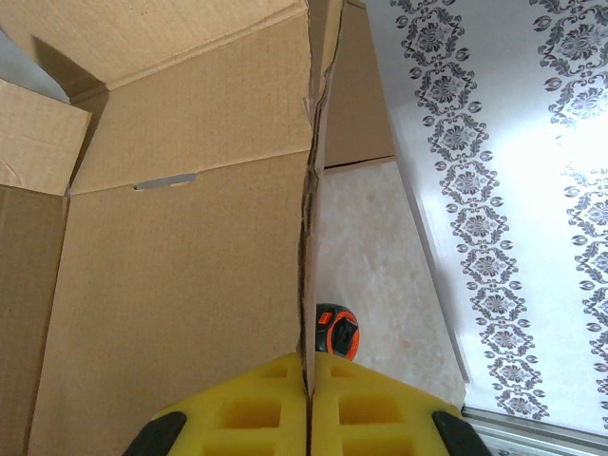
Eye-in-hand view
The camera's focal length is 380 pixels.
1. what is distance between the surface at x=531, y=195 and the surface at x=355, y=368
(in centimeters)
44.2 centimeters
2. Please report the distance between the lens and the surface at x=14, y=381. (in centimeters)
17.5 centimeters
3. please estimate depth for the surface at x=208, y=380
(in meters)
0.138 meters
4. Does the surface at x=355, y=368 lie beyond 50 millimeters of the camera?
yes
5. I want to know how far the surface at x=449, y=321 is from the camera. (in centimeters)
56.9 centimeters
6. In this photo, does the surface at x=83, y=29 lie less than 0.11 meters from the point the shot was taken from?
no
